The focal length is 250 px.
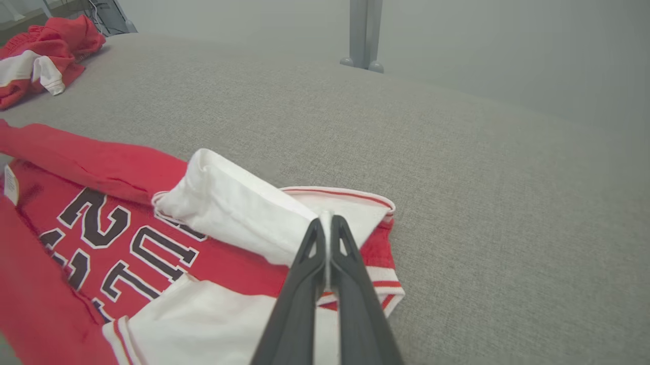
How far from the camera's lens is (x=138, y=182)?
19.1cm

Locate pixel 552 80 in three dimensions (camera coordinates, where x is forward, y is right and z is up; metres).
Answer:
(0.443, 0.416, 0.224)

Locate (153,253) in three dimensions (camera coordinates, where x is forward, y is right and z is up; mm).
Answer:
(184, -127, -38)

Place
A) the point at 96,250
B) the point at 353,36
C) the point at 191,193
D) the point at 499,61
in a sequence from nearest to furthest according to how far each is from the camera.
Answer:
the point at 191,193, the point at 96,250, the point at 499,61, the point at 353,36

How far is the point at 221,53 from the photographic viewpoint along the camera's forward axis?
15.25 inches

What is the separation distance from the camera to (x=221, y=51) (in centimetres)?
39.4

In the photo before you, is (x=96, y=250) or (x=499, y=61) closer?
(x=96, y=250)

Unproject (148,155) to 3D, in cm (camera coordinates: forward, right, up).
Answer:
(21.0, -14.9, 4.0)

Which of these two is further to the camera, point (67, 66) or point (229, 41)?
point (229, 41)

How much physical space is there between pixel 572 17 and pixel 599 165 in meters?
0.32

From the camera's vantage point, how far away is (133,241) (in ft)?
0.63

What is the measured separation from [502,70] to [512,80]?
0.095ft

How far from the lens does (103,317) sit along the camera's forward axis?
166 millimetres

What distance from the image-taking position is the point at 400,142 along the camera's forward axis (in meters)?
0.24

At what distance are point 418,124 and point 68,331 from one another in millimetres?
323

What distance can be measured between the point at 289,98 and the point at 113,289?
0.795 feet

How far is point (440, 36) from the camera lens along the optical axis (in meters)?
0.49

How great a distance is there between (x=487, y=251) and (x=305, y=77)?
0.28 meters

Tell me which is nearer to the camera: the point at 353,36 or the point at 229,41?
the point at 353,36

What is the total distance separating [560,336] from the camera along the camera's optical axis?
0.15 meters

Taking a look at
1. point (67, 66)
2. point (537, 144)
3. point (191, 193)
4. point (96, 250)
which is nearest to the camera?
point (191, 193)

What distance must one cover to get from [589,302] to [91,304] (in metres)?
0.34

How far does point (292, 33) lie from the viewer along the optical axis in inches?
25.10
